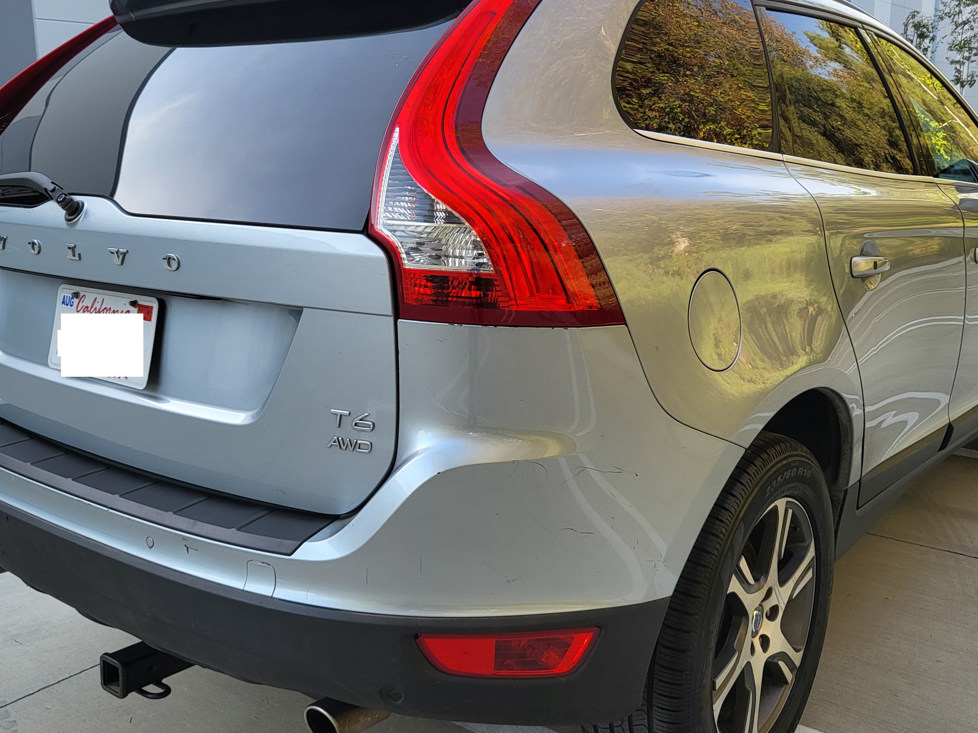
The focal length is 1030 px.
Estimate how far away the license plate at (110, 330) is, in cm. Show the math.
Endpoints: (53, 327), (154, 343)
True size: about 17.6 cm
Size in pixels = sqrt((154 - 53)^2 + (343 - 327)^2) = 102 px
Distance = focal length * true size / size in pixels = 1030 * 17.6 / 102 = 177.7 cm
